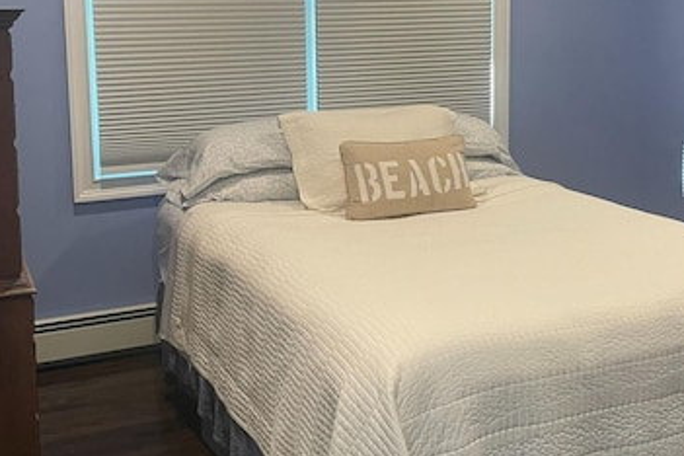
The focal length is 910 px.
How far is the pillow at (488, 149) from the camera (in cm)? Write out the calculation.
Edge pixels: (462, 113), (498, 175)
True size: about 28.7 cm
Size in the image = sqrt((498 - 462)^2 + (175 - 113)^2) = 72 px
Distance = focal length * true size / size in the image = 910 * 28.7 / 72 = 362.7 cm
